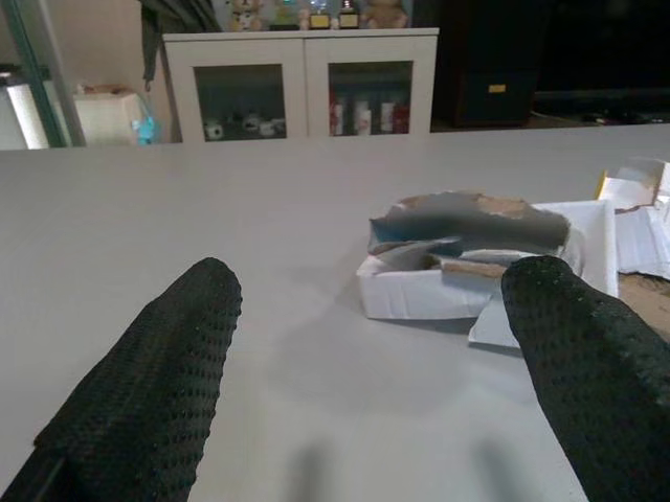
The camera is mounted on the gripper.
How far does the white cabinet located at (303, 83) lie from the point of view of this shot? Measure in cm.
approximately 113.8 centimetres
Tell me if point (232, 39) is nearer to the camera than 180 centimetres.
yes
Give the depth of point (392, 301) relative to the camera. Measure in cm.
approximately 26.5 centimetres
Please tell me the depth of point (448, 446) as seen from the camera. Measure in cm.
approximately 19.7 centimetres
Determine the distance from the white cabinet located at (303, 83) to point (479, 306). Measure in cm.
approximately 103.2 centimetres
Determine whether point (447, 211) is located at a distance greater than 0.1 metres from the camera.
yes
